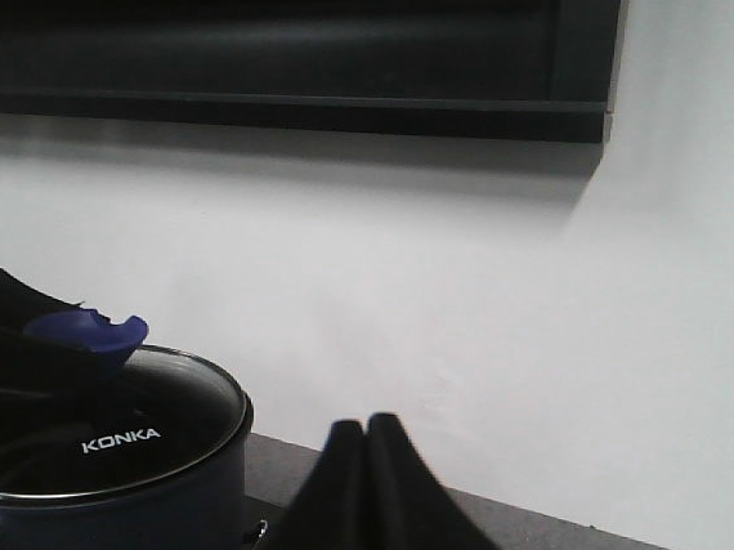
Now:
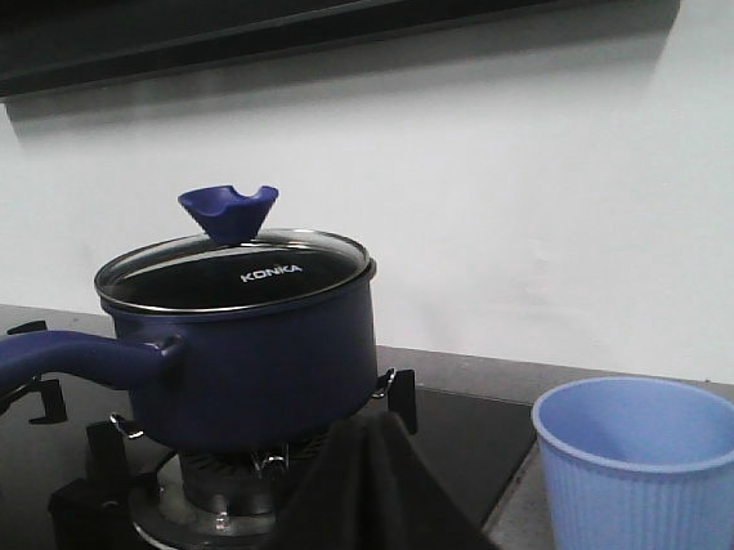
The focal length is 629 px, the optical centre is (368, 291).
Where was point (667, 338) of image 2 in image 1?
[558, 478]
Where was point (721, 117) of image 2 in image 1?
[630, 274]
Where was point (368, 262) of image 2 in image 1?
[245, 413]
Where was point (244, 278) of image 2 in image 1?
[85, 447]
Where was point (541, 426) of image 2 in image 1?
out of view
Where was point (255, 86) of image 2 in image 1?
[162, 146]
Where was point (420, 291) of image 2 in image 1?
[318, 388]
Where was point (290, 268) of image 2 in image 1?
[145, 433]
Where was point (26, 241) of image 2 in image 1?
out of view
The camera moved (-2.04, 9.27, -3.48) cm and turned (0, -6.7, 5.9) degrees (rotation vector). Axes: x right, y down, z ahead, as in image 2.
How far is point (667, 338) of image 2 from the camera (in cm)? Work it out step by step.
Same point in image 1: (558, 478)
Lens distortion: small
Without the rotation = (558, 478) rotated by (0, 6.7, -5.9) degrees = (661, 461)
Parallax in y = 461 − 338 = 123 px
Pixels from centre = 461 − 291 = 170 px
Depth = (focal length × move down − pixels from centre × move ahead) / parallax = (629 × 9.27 − 170 × (-3.48)) / 123 = (5830.83 − (-591.6)) / 123 = 6422.43 / 123 = 52.2 cm
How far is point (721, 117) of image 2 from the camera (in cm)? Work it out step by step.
Same point in image 1: (630, 274)
Lens distortion: small
Without the rotation = (630, 274) rotated by (0, 6.7, -5.9) degrees = (718, 241)
Parallax in y = 241 − 117 = 124 px
Pixels from centre = 241 − 291 = -50 px
Depth = (focal length × move down − pixels from centre × move ahead) / parallax = (629 × 9.27 − (-50) × (-3.48)) / 124 = (5830.83 − 174) / 124 = 5656.83 / 124 = 45.6 cm
